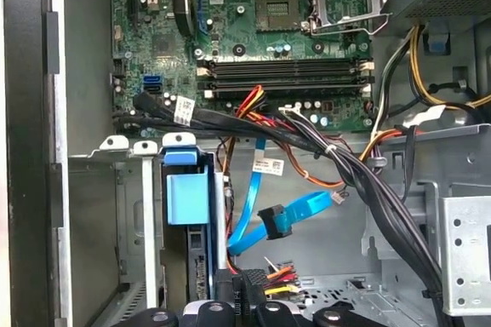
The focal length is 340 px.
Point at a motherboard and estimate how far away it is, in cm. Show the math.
Location: (212, 20)
Endpoints: (112, 39), (369, 39)
Size in pixels = 369 − 112 = 257 px
Physical size ≈ 24.3 cm
Distance from the camera = focal length × physical size ÷ size in pixels = 340 × 24.3 ÷ 257 = 32.1 cm
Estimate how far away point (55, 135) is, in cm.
16.7
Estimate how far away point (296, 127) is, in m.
0.264
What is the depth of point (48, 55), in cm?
16.6
